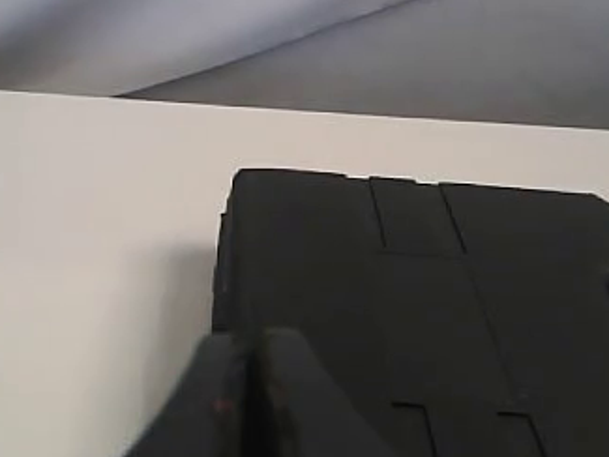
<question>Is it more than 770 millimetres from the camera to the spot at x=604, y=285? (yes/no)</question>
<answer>no</answer>
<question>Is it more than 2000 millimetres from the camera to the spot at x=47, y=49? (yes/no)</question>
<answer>no</answer>
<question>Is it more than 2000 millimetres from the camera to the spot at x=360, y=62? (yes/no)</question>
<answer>no</answer>
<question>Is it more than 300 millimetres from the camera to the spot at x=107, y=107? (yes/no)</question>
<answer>yes</answer>
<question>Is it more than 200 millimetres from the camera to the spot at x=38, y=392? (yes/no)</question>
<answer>yes</answer>
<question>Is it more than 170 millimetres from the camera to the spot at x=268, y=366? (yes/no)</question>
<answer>no</answer>
